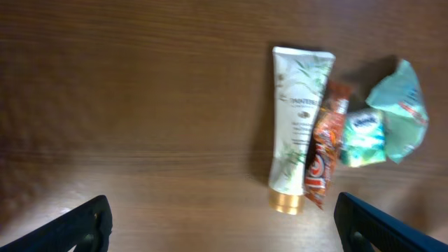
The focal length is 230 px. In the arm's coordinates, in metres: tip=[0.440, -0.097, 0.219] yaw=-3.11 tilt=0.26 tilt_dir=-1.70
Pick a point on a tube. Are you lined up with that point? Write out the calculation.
Tube: pixel (302, 66)
Where the gripper would land: (217, 118)
Gap right in the picture ≈ 0.107 m
Gap up in the picture ≈ 0.071 m
Picture right, in the arm's axes = (cos(yaw), sin(yaw)) = (cos(-3.11), sin(-3.11)) = (-1.000, -0.032)
Picture up, in the arm's axes = (-sin(yaw), cos(yaw)) = (0.032, -1.000)
Move = gap right · picture right + gap up · picture up = 0.107 · (-1.000, -0.032) + 0.071 · (0.032, -1.000) = (-0.105, -0.074) m
Goal = tip + move = (0.440, -0.097) + (-0.105, -0.074) = (0.335, -0.171) m
Length of the move = √((-0.105)² + (-0.074)²) = 0.128 m
Lined up (within 0.02 m)? 0.128 ≥ 0.02, so no
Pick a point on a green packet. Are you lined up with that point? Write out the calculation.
Green packet: pixel (395, 97)
Where the gripper would land: (217, 118)
Gap right in the picture ≈ 0.221 m
Gap up in the picture ≈ 0.035 m
Picture right, in the arm's axes = (cos(yaw), sin(yaw)) = (cos(-3.11), sin(-3.11)) = (-1.000, -0.032)
Picture up, in the arm's axes = (-sin(yaw), cos(yaw)) = (0.032, -1.000)
Move = gap right · picture right + gap up · picture up = 0.221 · (-1.000, -0.032) + 0.035 · (0.032, -1.000) = (-0.220, -0.042) m
Goal = tip + move = (0.440, -0.097) + (-0.220, -0.042) = (0.220, -0.139) m
Length of the move = √((-0.220)² + (-0.042)²) = 0.224 m
Lined up (within 0.02 m)? 0.224 ≥ 0.02, so no
